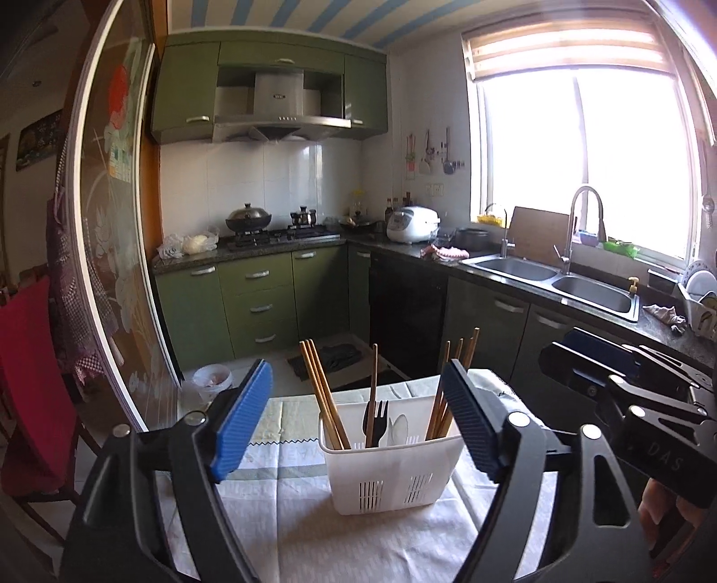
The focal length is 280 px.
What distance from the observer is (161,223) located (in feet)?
5.351

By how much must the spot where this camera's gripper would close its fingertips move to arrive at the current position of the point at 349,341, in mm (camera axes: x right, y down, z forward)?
(-49, 319, 1938)

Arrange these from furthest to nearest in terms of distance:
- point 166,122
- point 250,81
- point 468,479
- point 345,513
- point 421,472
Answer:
point 250,81 > point 166,122 > point 468,479 > point 345,513 > point 421,472

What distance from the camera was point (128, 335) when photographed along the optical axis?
31.18 inches

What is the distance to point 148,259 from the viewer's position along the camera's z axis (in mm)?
1264

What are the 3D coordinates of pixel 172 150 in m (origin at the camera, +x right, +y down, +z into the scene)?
(-1.368, -1.070, 1.506)

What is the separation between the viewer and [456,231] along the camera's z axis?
152.0cm

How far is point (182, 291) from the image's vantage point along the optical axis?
1389 mm

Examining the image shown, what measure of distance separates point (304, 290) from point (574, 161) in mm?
1851

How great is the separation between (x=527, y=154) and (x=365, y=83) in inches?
52.62

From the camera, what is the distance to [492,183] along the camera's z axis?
1522 millimetres

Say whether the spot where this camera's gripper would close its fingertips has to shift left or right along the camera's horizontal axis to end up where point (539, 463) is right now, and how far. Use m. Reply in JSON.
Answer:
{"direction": "right", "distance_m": 0.053}

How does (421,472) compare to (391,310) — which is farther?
(391,310)

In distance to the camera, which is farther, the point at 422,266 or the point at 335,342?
the point at 335,342

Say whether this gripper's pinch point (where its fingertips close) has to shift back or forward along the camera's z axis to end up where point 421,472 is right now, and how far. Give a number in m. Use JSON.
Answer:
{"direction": "forward", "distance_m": 0.104}

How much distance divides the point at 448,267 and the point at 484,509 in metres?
0.988

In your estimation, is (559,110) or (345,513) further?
(559,110)

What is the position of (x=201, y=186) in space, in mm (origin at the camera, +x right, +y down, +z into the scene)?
(-1157, -802, 1718)

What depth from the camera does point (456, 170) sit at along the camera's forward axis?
1604mm

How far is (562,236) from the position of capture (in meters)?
1.041

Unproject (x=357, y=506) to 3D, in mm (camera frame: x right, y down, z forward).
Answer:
(2, 254, 258)

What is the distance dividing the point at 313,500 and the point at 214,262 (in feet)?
4.819

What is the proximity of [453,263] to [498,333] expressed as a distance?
36.8 centimetres

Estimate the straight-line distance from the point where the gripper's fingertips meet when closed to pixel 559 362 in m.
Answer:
0.110

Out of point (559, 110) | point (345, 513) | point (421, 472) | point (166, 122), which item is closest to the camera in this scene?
point (421, 472)

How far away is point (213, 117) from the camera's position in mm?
1296

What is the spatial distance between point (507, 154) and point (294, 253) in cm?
149.0
